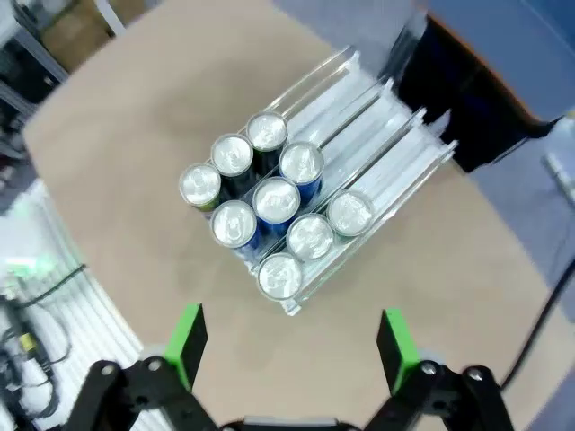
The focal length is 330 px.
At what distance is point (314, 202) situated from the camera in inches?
19.34

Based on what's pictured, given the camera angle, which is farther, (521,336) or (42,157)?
(42,157)

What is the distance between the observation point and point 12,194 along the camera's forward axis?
1423 mm

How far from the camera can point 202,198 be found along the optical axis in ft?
1.227

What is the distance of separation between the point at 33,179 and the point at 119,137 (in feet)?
4.779

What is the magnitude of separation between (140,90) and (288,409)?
2.040ft

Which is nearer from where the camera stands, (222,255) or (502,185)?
(222,255)

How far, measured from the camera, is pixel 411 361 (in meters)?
0.096

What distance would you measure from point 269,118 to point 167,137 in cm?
22.9

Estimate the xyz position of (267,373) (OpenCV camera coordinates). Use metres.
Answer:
(-0.029, 0.227, 0.458)

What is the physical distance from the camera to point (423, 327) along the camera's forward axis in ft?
1.510

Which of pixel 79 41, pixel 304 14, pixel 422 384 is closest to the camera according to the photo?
pixel 422 384

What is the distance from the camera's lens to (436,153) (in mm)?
501

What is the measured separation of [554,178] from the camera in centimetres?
144.5

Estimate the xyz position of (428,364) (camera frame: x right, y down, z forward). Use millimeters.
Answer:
(47, 46, 93)

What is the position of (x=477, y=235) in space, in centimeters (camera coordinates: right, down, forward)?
(32.3, 1.9, 48.1)

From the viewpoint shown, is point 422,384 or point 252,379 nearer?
point 422,384

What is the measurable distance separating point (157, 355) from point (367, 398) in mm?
446

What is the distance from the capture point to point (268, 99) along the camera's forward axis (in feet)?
1.736

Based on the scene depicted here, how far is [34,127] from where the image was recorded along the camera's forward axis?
54.0 cm

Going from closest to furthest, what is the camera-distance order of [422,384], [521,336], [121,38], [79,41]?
[422,384] → [521,336] → [121,38] → [79,41]

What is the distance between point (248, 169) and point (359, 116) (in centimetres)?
24.3

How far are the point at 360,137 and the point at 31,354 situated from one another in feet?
2.822
